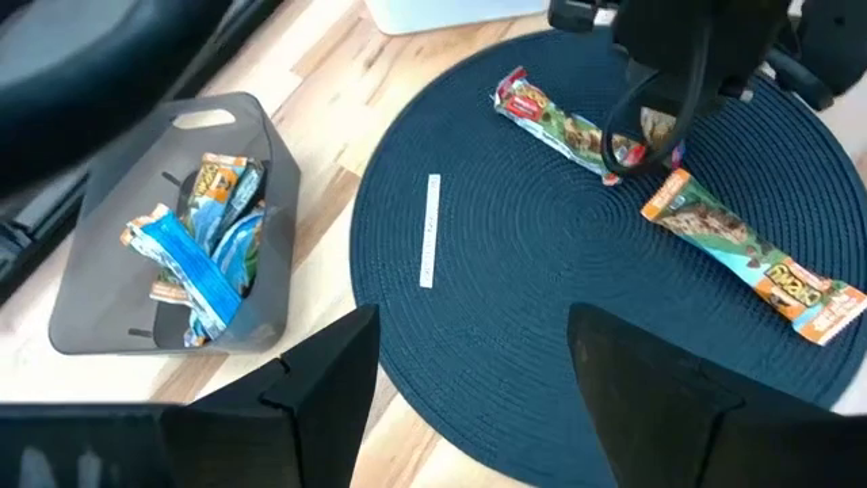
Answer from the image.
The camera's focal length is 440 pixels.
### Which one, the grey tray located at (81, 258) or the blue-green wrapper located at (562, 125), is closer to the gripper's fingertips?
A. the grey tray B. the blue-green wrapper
B

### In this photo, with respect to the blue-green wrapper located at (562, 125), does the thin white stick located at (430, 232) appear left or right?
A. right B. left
B

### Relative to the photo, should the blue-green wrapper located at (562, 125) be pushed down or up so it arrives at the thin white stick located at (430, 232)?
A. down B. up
A

